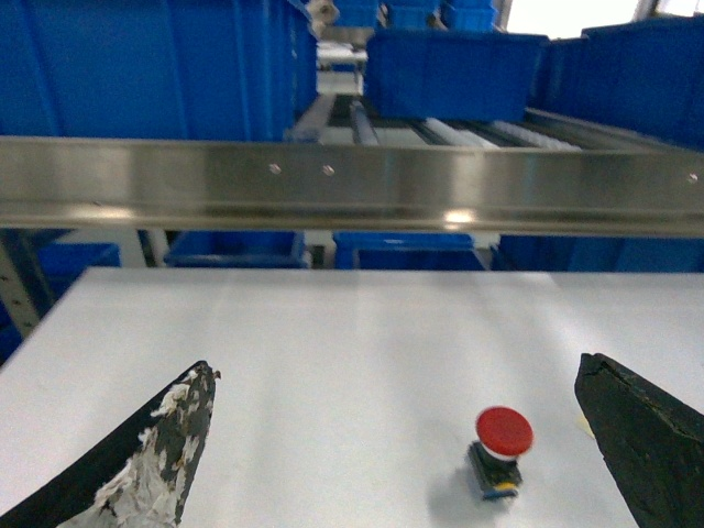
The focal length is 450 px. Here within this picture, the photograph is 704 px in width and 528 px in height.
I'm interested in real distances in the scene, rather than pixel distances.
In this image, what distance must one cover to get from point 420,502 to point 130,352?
1.036 ft

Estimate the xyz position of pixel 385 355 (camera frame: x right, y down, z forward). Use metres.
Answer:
(0.022, 0.083, 0.458)

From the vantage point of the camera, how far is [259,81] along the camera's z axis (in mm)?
444

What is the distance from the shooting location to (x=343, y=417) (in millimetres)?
393

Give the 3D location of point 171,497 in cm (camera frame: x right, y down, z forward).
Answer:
(-3.5, 4.1, 8.1)

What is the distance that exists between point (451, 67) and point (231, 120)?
0.580 m

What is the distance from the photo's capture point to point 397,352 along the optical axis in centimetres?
46.2

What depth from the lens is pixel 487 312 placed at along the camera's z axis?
1.718 feet

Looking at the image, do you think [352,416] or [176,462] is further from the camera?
[352,416]

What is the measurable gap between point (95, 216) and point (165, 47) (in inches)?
7.71

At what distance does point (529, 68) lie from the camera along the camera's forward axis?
0.884 metres

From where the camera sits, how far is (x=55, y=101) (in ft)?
1.467

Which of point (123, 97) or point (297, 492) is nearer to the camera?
point (297, 492)

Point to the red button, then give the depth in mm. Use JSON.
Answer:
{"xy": [501, 446], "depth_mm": 291}

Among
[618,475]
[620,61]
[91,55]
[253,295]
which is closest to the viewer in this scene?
[618,475]

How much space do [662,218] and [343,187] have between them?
37.7 cm

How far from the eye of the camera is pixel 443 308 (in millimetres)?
526

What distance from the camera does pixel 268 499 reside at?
1.082 ft
